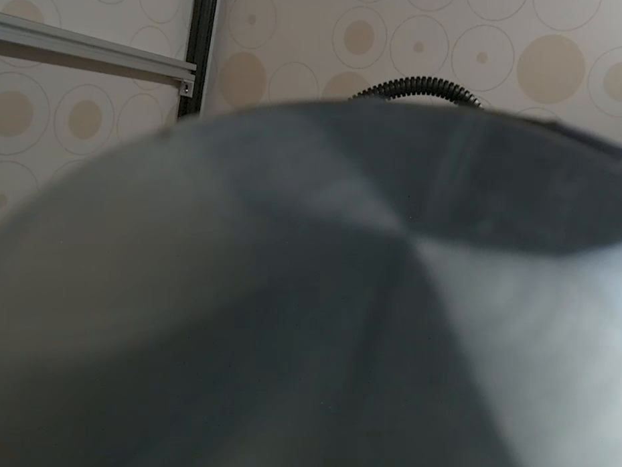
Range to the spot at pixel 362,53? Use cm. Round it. I'd say 77 cm.
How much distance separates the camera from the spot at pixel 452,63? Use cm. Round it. The depth is 71 cm.
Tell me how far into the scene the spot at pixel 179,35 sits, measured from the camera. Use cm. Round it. Somewhere near 86 cm.
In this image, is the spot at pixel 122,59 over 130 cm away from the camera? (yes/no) No.
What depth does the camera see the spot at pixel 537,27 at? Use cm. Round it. The camera is 65 cm from the spot at pixel 537,27.
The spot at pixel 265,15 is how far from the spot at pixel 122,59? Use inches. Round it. It's about 11 in.
